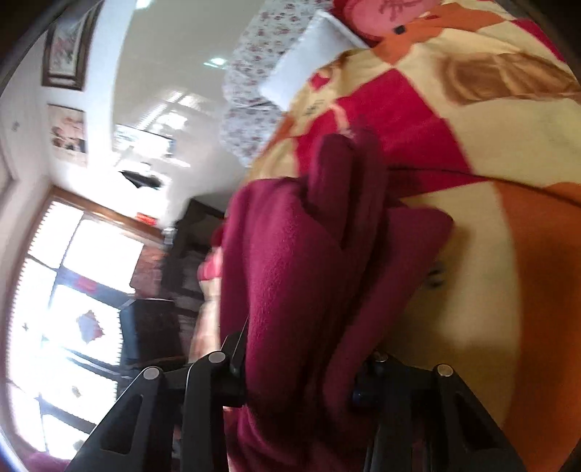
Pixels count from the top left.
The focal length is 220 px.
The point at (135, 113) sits 1.007 m from the camera.
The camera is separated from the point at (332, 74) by 0.323 m.
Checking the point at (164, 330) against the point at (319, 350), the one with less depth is the point at (319, 350).
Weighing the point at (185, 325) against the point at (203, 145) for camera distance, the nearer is the point at (203, 145).
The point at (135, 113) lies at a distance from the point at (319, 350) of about 1.755 m.
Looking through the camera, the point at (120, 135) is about 1.150 m away.
